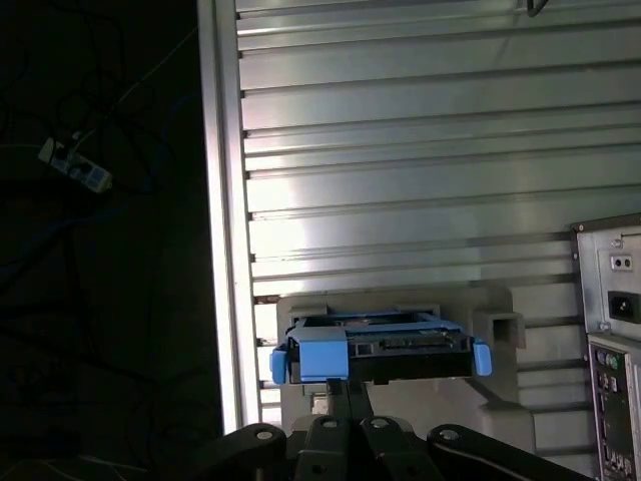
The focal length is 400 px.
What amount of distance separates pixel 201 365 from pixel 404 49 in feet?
3.544

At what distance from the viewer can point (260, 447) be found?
9.9 cm

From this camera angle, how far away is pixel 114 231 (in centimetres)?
121.3

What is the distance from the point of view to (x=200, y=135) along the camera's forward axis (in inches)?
48.46

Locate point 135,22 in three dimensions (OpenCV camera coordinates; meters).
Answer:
(-0.587, -0.709, 1.245)

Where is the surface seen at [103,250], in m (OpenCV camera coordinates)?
(-0.667, 0.013, 1.210)

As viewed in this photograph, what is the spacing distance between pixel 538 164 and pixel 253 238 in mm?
280

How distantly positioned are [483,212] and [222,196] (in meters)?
0.247

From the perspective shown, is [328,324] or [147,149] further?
[147,149]

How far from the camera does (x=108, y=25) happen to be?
124.2 centimetres

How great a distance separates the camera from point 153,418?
1194 millimetres

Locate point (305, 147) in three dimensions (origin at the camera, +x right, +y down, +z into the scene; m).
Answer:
(-0.014, -0.094, 0.380)

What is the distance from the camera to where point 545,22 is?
14.93 inches

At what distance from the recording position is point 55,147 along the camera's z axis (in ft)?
3.966

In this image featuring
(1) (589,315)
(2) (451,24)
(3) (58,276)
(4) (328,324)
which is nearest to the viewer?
(4) (328,324)

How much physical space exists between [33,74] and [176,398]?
1.102 meters

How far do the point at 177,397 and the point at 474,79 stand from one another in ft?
3.868

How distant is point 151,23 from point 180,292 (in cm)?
85.5

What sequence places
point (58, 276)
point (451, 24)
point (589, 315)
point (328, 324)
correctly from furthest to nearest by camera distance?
point (58, 276), point (451, 24), point (589, 315), point (328, 324)

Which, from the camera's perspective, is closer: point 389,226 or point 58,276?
point 389,226

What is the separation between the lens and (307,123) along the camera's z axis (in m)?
0.380

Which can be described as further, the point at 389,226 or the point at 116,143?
the point at 116,143

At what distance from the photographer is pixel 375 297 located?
36.9cm
